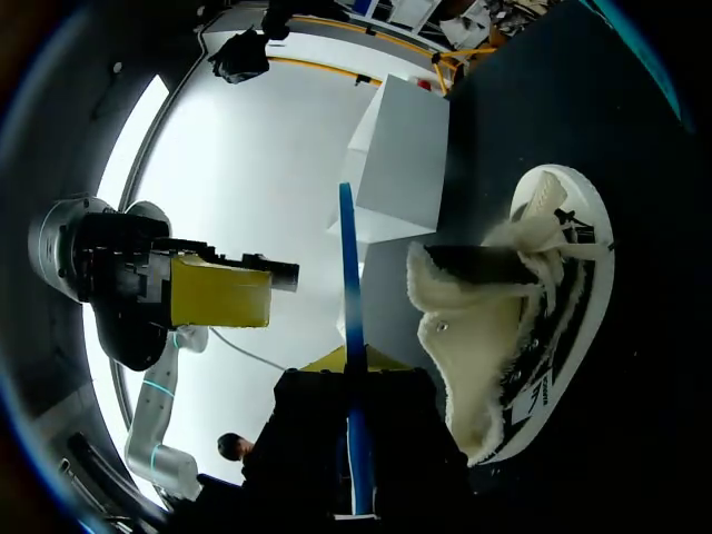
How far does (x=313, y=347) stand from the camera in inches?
62.32

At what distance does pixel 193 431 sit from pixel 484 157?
8.029 feet

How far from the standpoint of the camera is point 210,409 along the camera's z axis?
130.1 cm

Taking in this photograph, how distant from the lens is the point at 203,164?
4.401 feet

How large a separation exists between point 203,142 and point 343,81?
1215 millimetres

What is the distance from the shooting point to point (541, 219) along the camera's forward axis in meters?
0.10

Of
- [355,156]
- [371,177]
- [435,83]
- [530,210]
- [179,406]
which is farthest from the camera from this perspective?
[435,83]

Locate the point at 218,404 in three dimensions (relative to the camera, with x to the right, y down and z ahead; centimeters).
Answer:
(-106.3, 107.0, 132.4)

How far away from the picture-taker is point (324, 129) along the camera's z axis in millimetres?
1517

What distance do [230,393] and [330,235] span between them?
1392 millimetres

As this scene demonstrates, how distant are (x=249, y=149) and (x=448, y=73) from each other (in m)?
1.80

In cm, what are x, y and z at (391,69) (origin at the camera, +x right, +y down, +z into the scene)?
(29.5, -173.6, 154.9)

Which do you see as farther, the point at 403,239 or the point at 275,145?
the point at 275,145

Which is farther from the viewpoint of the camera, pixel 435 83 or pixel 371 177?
pixel 435 83

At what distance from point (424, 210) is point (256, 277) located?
0.31 m

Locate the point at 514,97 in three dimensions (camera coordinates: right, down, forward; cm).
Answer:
(21.0, -22.3, 20.1)

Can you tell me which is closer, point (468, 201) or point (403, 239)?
point (468, 201)

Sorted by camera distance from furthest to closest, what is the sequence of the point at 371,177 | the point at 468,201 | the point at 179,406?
the point at 179,406
the point at 371,177
the point at 468,201

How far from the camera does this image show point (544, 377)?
0.10m

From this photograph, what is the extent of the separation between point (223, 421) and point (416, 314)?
1.90 m

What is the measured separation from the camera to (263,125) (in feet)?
4.66

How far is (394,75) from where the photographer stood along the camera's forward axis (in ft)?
5.28

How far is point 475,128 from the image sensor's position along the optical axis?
29.0cm
